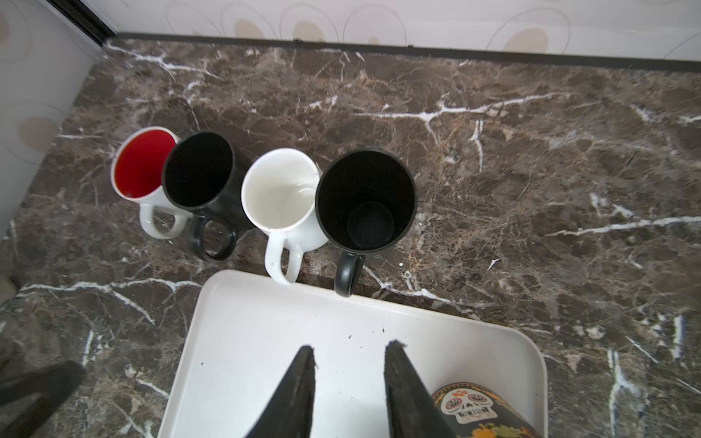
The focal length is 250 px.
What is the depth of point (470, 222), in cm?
29.2
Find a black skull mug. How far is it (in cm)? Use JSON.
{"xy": [474, 410], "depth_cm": 19.3}
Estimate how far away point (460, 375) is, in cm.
25.1
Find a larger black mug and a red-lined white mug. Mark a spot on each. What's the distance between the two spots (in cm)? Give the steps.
Larger black mug: at (199, 170), depth ≈ 29.0 cm
Red-lined white mug: at (142, 166), depth ≈ 30.2 cm
Difference across the image ≈ 7.9 cm
Depth difference = 30.2 - 29.0 = 1.2 cm
Straight-line distance = √(difference across the image² + depth difference²) = √(7.9² + 1.2²) = 8.0 cm
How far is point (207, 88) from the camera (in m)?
0.40
